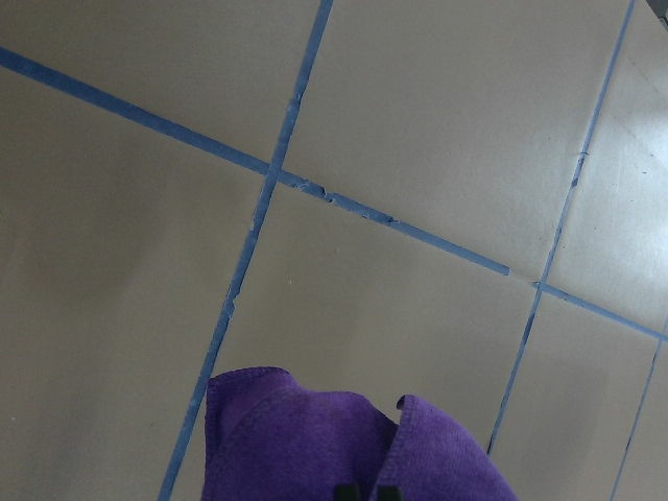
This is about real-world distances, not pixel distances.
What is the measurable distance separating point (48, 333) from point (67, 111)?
13.8 centimetres

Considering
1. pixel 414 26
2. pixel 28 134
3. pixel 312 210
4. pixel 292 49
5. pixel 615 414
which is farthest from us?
pixel 615 414

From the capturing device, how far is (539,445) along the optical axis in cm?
66.6

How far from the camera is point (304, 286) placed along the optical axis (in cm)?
40.8

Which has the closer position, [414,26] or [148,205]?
[148,205]

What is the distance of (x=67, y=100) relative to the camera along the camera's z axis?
0.956 feet

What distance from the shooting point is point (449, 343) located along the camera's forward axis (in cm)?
52.6

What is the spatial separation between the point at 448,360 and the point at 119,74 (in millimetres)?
412

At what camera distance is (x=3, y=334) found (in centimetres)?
29.2

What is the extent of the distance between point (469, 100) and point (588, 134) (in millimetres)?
226

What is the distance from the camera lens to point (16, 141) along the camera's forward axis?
28.0cm

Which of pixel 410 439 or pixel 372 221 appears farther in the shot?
pixel 372 221

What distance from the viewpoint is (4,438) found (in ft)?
0.988

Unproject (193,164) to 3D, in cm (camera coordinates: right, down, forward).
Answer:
(-9.9, -6.2, 34.0)

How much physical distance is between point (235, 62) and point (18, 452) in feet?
0.971

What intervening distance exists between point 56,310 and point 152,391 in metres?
0.089

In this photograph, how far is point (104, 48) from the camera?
29.8 centimetres

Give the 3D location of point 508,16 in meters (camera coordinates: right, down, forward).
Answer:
(0.178, -0.242, 0.495)

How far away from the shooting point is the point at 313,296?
0.416m

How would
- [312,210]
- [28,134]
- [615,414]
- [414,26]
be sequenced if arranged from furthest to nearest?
[615,414]
[414,26]
[312,210]
[28,134]

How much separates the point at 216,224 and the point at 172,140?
2.61 inches

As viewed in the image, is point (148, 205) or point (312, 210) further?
point (312, 210)

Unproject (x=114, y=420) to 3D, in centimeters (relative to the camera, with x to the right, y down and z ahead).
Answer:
(-15.3, 11.6, 33.7)
